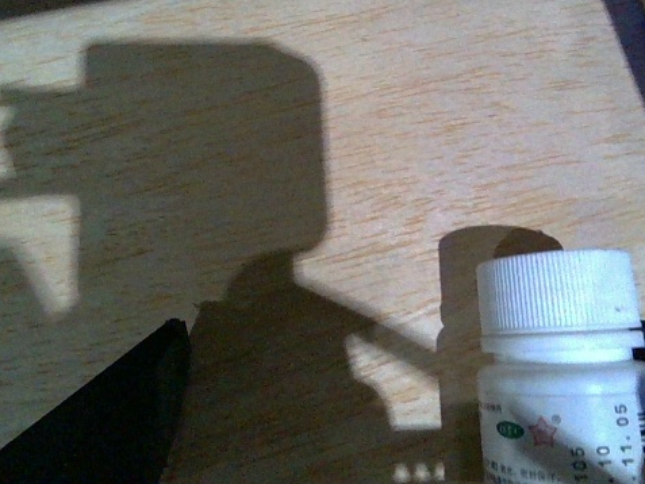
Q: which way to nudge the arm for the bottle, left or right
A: right
